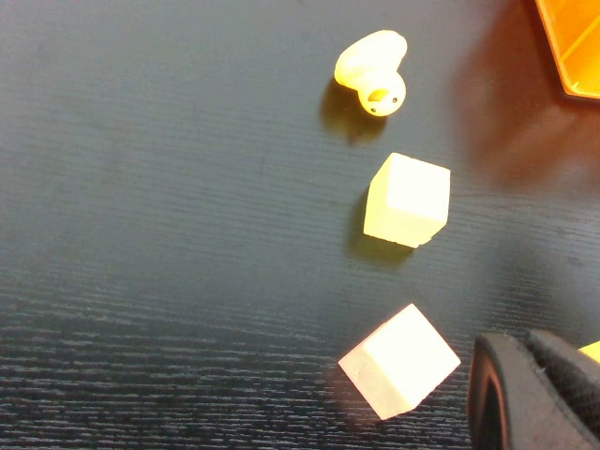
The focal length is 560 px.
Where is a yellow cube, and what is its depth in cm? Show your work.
Position in the image: (409, 191)
Edges: (397, 242), (420, 161)
Apparent span = sqrt((420 - 397)^2 + (242 - 161)^2) = 84 px
Physical span: about 5.0 cm
Depth = focal length * physical span / apparent span = 560 * 5.0 / 84 = 33.3 cm
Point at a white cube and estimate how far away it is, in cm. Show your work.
Position in the image: (400, 363)
Edges: (363, 396), (438, 332)
Apparent span = sqrt((438 - 363)^2 + (396 - 332)^2) = 99 px
Physical span: about 5.1 cm
Depth = focal length * physical span / apparent span = 560 * 5.1 / 99 = 28.8 cm
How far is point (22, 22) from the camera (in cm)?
35.2
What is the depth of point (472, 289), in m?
0.345
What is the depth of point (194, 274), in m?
0.305
